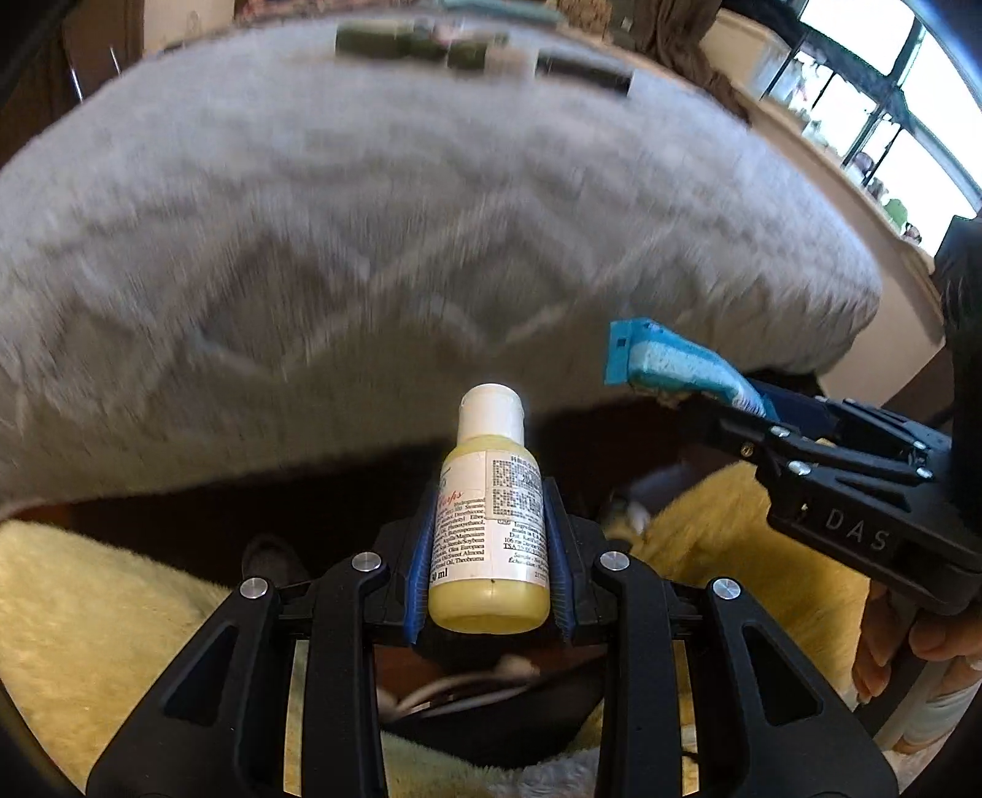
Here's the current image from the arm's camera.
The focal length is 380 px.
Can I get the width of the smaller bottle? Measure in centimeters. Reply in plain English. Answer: Just about 2.8 cm.
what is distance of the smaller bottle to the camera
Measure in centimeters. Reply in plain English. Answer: Maybe 7.9 cm.
